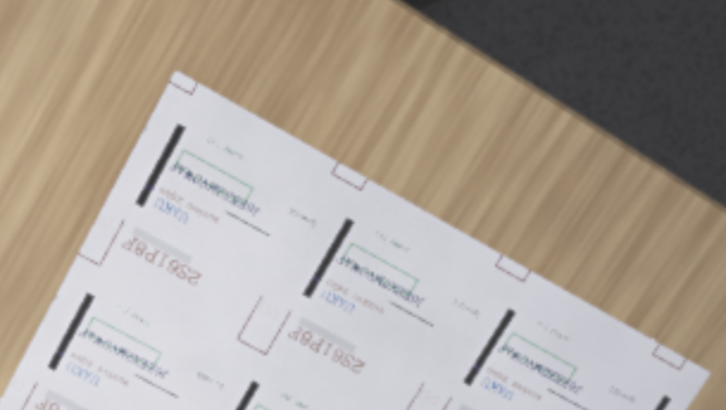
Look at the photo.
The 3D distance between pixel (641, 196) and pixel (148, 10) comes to 17 cm.
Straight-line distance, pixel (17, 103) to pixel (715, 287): 24 cm.
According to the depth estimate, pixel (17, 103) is 28 cm from the camera.
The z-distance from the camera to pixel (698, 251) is 33 cm.
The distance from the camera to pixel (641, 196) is 32 cm.
